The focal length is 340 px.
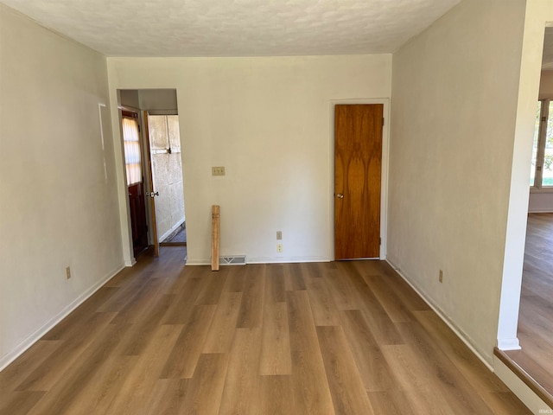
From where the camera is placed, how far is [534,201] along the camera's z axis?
6844mm

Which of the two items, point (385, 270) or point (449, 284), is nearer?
point (449, 284)

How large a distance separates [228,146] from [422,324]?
9.34ft

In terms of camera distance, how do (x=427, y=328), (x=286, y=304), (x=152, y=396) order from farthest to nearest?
(x=286, y=304) > (x=427, y=328) > (x=152, y=396)

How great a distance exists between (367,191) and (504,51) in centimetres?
239

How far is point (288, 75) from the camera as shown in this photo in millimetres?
4090

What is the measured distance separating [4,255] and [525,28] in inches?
141

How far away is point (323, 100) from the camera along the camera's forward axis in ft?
13.6

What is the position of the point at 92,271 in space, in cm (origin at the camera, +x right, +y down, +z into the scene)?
(-195, 68, 361)

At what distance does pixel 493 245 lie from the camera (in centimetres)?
219

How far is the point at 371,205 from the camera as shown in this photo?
14.3 ft

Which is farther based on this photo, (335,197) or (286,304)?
(335,197)

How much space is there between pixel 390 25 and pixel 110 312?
3.65 m

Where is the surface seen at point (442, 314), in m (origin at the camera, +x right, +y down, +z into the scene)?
(1.41, 0.91, 2.90)

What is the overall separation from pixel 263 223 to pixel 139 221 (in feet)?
6.53

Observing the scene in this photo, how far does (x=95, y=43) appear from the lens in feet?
11.3

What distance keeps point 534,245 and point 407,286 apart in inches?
94.0

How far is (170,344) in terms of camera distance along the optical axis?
2621mm

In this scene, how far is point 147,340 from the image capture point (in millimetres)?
2691

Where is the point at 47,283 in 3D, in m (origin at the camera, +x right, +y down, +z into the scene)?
(-1.93, 0.64, 2.87)

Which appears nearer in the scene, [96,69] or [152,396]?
[152,396]

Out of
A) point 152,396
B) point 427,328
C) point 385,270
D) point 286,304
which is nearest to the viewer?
point 152,396

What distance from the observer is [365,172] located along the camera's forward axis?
14.0 ft
